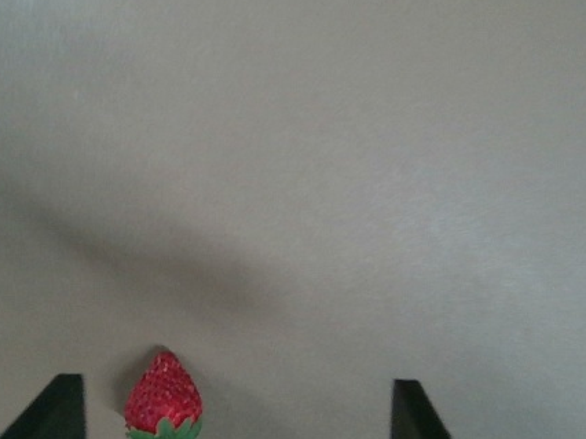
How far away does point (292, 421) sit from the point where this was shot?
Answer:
9.1 inches
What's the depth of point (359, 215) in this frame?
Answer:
8.8 inches
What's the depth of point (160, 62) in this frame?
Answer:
8.1 inches
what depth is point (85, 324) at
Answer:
8.5 inches
